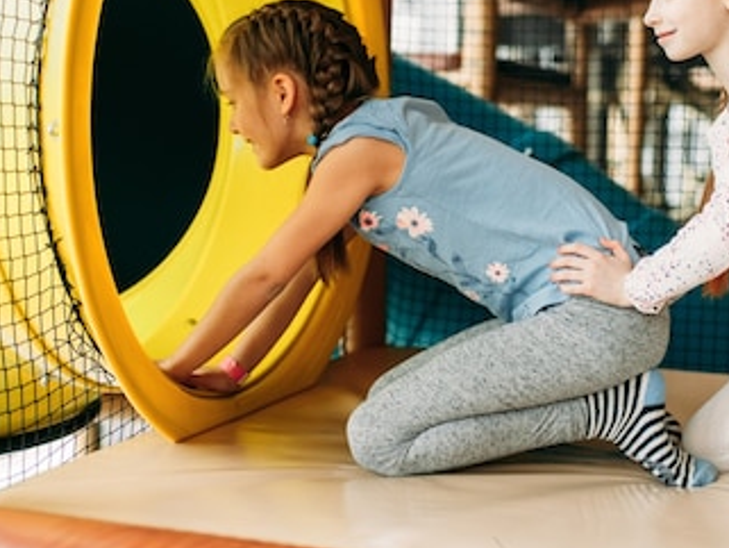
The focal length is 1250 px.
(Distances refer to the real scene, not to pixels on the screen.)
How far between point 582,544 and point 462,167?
538 millimetres

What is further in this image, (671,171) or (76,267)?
(671,171)

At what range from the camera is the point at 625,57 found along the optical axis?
12.0 feet

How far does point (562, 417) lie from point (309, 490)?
0.32m

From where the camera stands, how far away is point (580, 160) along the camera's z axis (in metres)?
2.50

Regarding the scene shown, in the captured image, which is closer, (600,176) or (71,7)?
(71,7)

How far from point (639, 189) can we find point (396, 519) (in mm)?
2177

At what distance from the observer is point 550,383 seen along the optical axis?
4.87ft

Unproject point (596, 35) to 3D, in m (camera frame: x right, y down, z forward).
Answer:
(0.71, -0.73, 3.76)

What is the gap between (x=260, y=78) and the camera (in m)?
1.63

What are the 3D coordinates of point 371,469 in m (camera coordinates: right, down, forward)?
(0.01, 0.23, 1.51)

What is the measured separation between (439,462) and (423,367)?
0.12 m

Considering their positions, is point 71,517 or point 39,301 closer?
point 71,517

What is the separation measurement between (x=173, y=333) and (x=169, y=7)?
56 cm

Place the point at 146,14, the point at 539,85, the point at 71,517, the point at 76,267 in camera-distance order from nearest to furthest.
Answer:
the point at 71,517 < the point at 76,267 < the point at 146,14 < the point at 539,85

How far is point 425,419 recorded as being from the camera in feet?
4.90

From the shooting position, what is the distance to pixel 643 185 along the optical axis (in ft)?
11.6

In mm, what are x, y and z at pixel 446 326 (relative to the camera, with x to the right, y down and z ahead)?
(158, 100, 2407)

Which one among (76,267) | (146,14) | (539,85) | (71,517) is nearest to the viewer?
(71,517)

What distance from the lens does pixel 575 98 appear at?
3.64m

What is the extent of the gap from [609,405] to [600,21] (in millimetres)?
2406

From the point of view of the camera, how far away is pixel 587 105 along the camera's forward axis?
3.72 m

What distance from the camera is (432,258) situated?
5.31 feet
